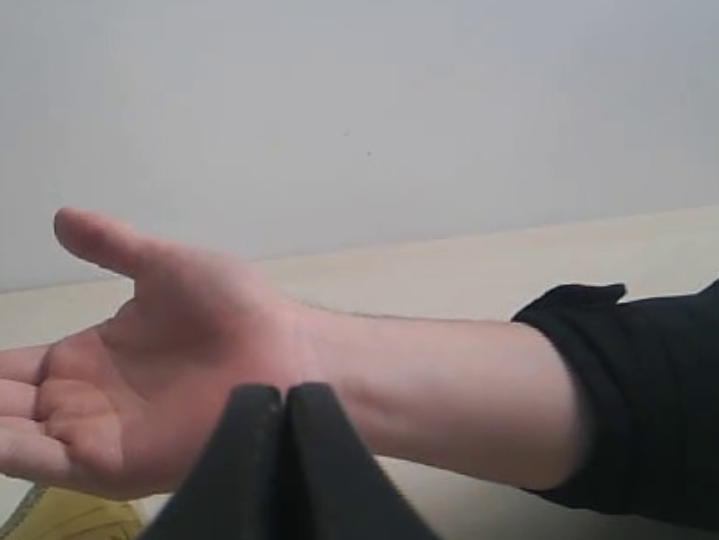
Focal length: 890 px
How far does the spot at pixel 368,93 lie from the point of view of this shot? 0.667 metres.
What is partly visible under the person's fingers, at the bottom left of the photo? Something yellow
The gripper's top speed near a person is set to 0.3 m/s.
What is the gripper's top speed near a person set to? It is set to 0.3 m/s.
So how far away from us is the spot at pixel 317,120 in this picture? 0.672 metres.
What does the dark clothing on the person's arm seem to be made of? Fabric
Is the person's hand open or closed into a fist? Open, palm showing
